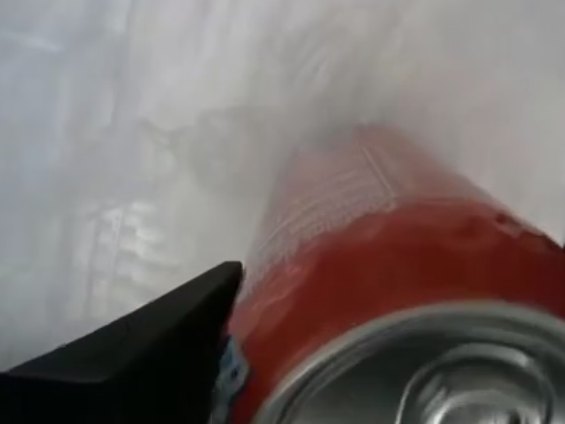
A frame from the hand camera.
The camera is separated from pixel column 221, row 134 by 16.5 centimetres.
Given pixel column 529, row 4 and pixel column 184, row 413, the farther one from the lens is pixel column 529, row 4.
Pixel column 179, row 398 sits 7.9 centimetres from the camera.
